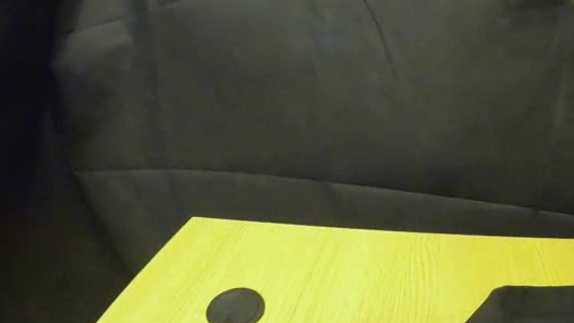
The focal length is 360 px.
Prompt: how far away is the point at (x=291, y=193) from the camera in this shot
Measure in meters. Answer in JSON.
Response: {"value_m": 0.527}

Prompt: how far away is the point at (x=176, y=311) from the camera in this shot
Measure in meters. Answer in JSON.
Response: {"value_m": 0.253}

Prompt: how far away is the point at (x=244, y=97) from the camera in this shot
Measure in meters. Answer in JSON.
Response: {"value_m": 0.513}

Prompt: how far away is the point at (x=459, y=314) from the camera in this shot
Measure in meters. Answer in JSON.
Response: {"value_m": 0.199}

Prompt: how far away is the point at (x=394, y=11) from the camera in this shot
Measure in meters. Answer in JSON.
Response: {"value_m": 0.377}

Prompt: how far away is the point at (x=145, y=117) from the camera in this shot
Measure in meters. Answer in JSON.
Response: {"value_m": 0.585}

